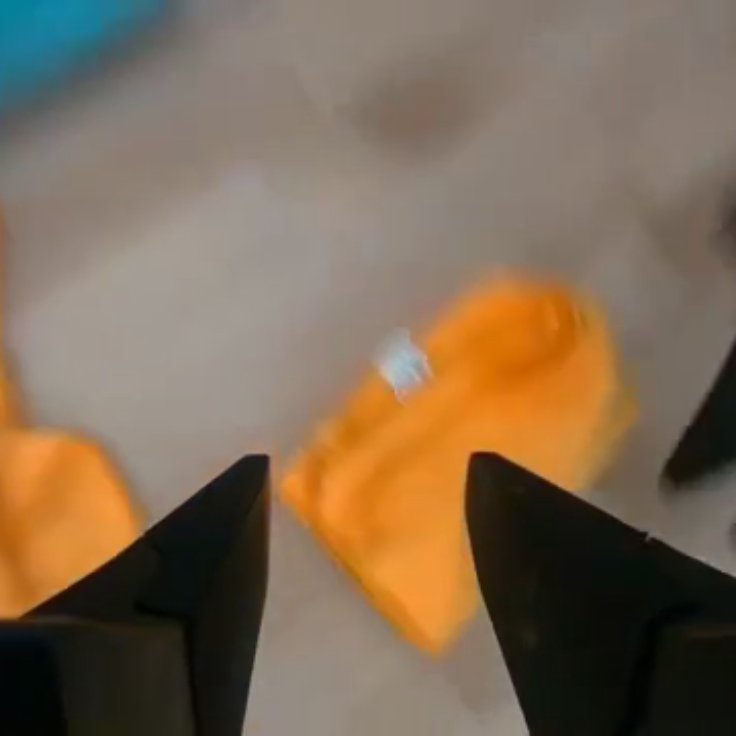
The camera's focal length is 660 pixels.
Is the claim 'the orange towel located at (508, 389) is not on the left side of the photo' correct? yes
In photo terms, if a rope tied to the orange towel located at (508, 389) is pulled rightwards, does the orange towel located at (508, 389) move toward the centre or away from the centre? away from the centre
